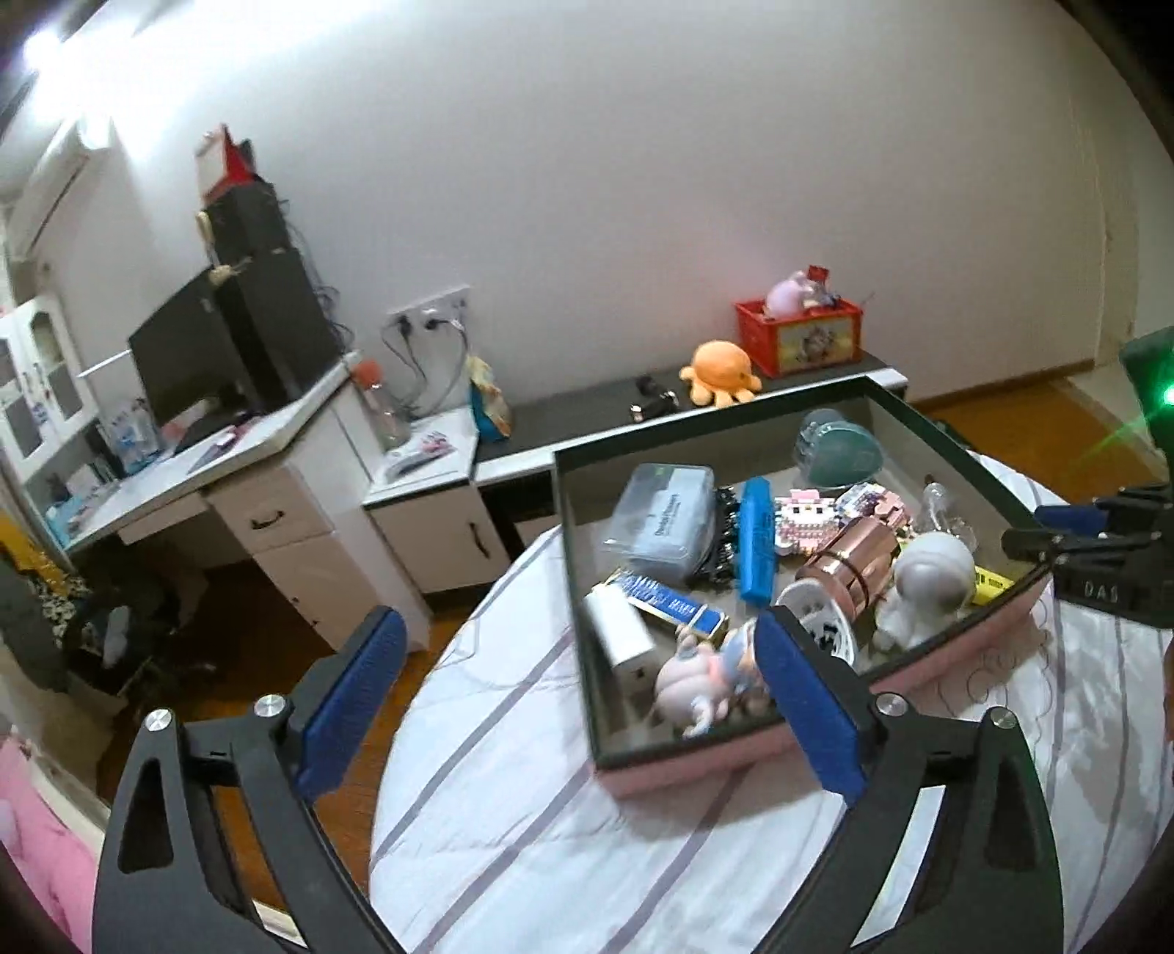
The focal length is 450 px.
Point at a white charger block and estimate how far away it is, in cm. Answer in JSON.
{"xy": [629, 647], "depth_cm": 20.8}
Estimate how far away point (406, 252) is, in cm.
105.9
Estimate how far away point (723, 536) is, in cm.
28.4
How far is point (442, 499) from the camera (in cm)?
104.9
